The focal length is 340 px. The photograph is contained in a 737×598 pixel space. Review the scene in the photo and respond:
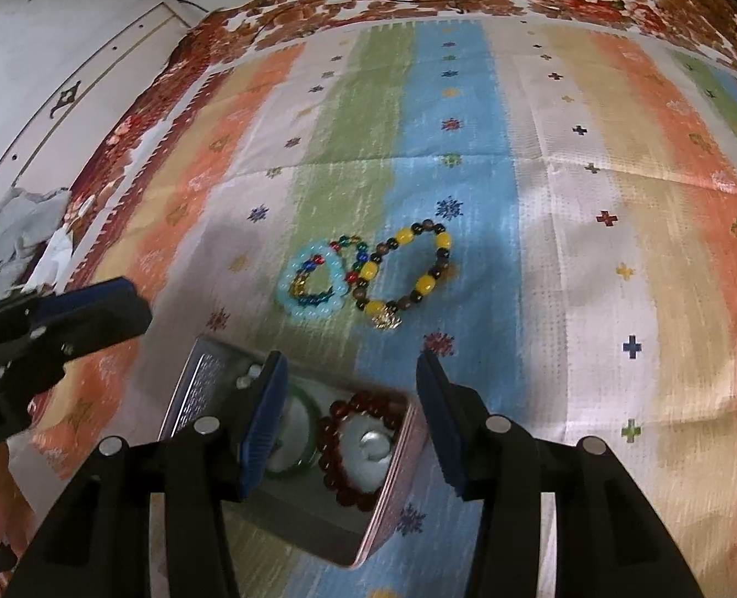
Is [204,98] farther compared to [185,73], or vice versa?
[185,73]

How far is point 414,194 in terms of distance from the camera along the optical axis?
290 millimetres

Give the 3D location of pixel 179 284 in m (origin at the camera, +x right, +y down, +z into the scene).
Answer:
(-0.199, -0.013, 0.316)

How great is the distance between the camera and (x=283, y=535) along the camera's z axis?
0.431ft

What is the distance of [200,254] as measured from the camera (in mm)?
328

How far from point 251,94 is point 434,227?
0.442 meters

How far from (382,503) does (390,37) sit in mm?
638

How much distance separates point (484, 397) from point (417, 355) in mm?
54

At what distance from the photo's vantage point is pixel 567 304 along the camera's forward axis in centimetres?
21.0

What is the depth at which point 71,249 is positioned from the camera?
422mm

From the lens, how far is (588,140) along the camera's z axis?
0.265m

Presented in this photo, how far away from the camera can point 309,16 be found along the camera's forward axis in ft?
2.008

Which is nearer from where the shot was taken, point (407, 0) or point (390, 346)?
point (390, 346)

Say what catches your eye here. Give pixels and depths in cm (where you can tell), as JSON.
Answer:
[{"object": "yellow-and-dark bead bracelet", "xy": [432, 281]}, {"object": "light blue bead bracelet", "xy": [294, 303]}, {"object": "tin", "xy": [190, 396], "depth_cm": 19.3}]

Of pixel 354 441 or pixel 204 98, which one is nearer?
pixel 354 441

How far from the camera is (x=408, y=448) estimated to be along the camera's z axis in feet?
0.497

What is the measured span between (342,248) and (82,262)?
456 mm

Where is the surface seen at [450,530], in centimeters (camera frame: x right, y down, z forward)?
(5.1, 14.1, 16.6)
